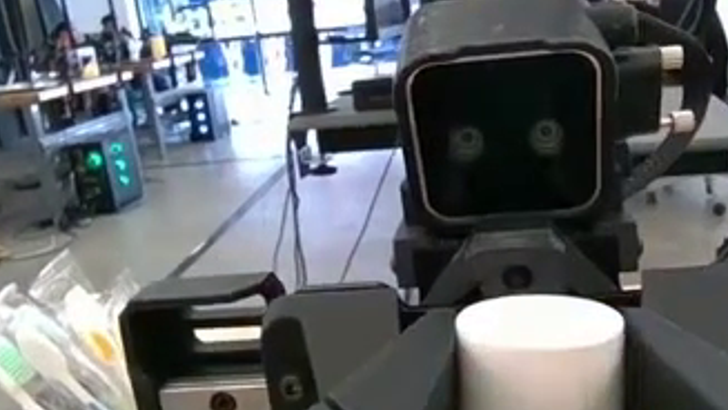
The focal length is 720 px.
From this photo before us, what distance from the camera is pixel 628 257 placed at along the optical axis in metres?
0.17

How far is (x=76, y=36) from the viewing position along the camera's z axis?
5169 millimetres

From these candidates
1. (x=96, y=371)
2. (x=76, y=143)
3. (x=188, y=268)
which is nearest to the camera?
(x=96, y=371)

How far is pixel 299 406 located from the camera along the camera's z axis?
0.15 metres

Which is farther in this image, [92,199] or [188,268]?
[92,199]

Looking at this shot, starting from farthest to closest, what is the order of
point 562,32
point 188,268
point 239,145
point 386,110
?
point 239,145 → point 188,268 → point 386,110 → point 562,32

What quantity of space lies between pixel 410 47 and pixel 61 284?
294 millimetres

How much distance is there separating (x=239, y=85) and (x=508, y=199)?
18.185 ft

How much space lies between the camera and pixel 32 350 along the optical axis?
0.39 m

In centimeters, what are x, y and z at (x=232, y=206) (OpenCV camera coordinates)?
(-76.2, 0.8, 446.7)

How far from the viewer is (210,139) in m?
5.67

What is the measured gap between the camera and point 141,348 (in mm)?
175

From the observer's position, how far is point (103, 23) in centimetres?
526.6

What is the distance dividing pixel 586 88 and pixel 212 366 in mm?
111

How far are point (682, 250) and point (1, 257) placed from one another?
3446 mm

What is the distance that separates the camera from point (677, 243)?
300.3cm

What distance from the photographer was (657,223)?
3.27 m

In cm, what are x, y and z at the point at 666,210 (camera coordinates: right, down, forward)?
(150.6, 2.8, 341.2)

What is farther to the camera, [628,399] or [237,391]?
[237,391]

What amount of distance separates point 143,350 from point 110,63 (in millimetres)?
5374

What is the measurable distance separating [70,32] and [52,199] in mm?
1222

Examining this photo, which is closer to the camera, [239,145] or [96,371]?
[96,371]

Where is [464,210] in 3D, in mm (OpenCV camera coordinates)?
(25, 1, 179)
